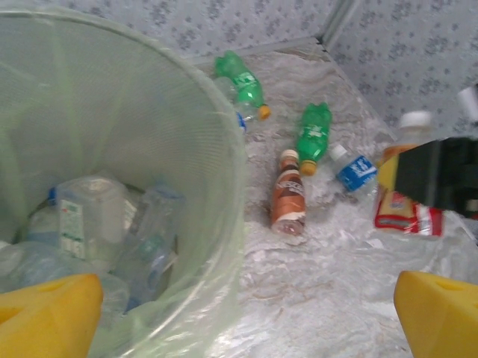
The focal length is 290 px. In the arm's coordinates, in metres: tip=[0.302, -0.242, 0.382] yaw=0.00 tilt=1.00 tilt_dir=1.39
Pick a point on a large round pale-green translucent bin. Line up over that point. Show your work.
Large round pale-green translucent bin: pixel (97, 97)
Spot straight below the gripper: (209, 312)
Offset right in the picture ≈ -0.115 m
Offset up in the picture ≈ 0.205 m
Picture right, in the arm's axes = (cos(yaw), sin(yaw)) = (cos(0.00), sin(0.00)) = (1.000, 0.000)
Picture up, in the arm's axes = (-sin(yaw), cos(yaw)) = (0.000, 1.000)
Move = offset right * picture right + offset up * picture up = -0.115 * (1.000, 0.000) + 0.205 * (0.000, 1.000) = (-0.115, 0.205) m
Goal = tip + move = (0.302, -0.242) + (-0.115, 0.205) = (0.187, -0.037) m
Distance to move = sqrt((-0.115)^2 + 0.205^2) = 0.235 m
Lined up before moving (within 0.02 m)? 0.235 >= 0.02, so no
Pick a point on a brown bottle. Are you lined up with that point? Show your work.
Brown bottle: pixel (287, 210)
Spot straight below the gripper: (209, 312)
Offset right in the picture ≈ 0.152 m
Offset up in the picture ≈ 0.173 m
Picture right, in the arm's axes = (cos(yaw), sin(yaw)) = (cos(0.00), sin(0.00)) = (1.000, 0.000)
Picture up, in the arm's axes = (-sin(yaw), cos(yaw)) = (0.000, 1.000)
Move = offset right * picture right + offset up * picture up = 0.152 * (1.000, 0.000) + 0.173 * (0.000, 1.000) = (0.152, 0.173) m
Goal = tip + move = (0.302, -0.242) + (0.152, 0.173) = (0.454, -0.069) m
Distance to move = sqrt(0.152^2 + 0.173^2) = 0.230 m
Lined up (within 0.02 m)? 0.230 >= 0.02, so no
